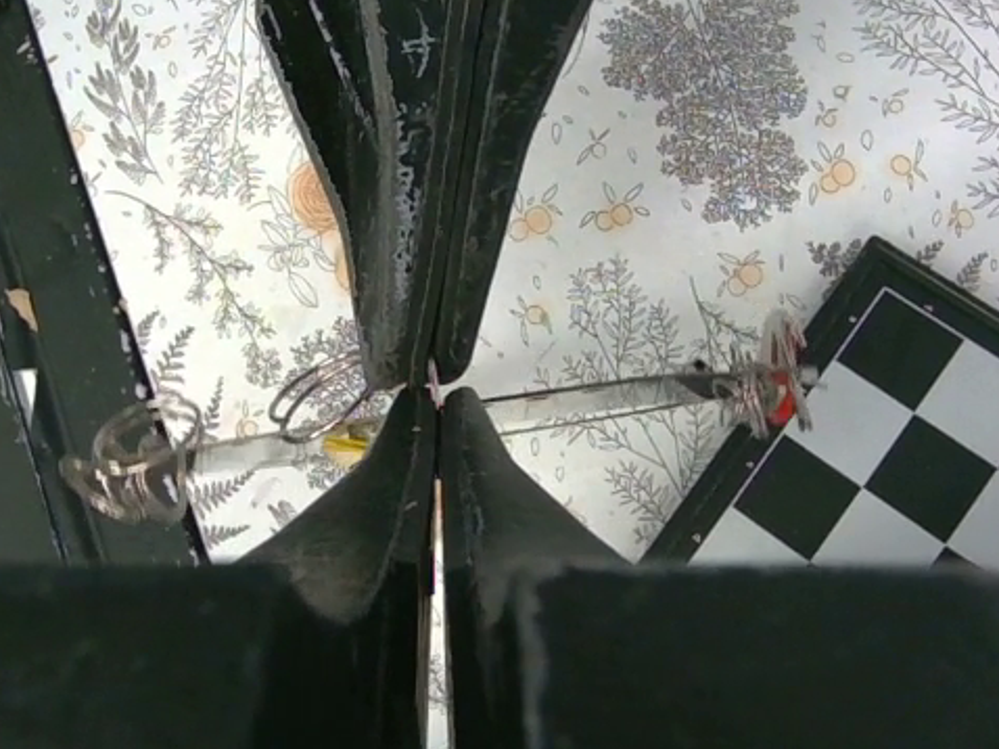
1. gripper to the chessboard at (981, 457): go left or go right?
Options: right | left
right
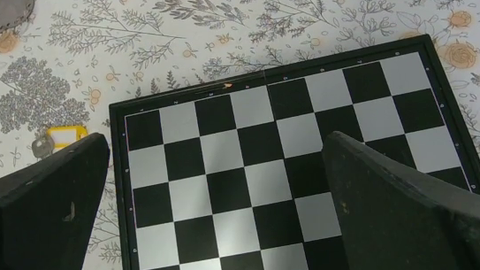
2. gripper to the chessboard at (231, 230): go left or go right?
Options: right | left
right
